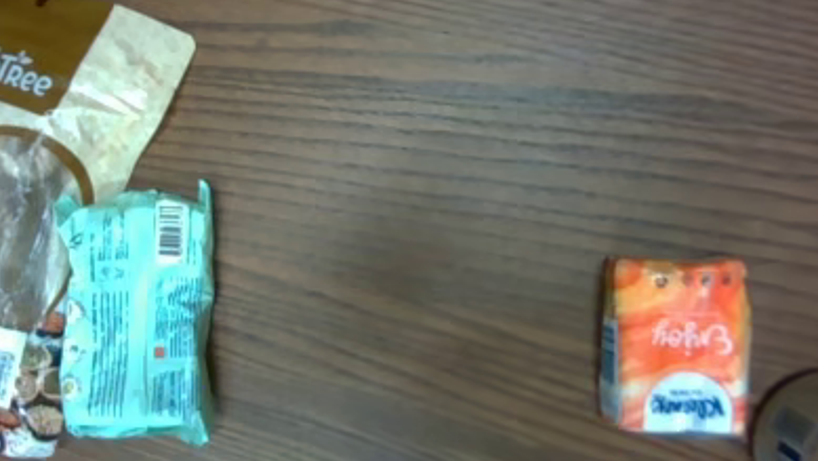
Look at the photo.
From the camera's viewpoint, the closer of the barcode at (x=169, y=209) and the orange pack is the orange pack.
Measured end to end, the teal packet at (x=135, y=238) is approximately 11 centimetres.
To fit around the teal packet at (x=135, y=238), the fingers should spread 7 centimetres.
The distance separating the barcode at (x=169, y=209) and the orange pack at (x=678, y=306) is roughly 23 centimetres.
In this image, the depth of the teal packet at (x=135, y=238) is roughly 32 centimetres.
